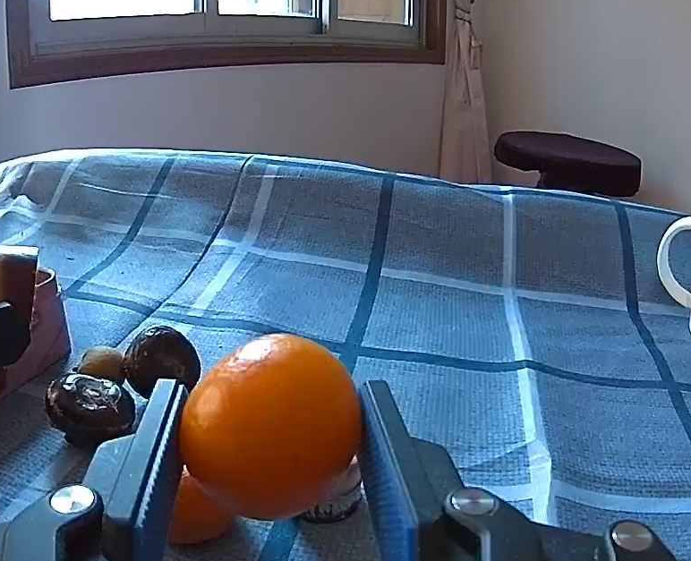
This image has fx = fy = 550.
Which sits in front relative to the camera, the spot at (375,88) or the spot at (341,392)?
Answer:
The spot at (341,392)
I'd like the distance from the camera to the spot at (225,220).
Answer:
18.1 in
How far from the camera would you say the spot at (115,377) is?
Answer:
10.3 in
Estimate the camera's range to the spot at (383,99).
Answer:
83.0 in
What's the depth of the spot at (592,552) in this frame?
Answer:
2.9 in
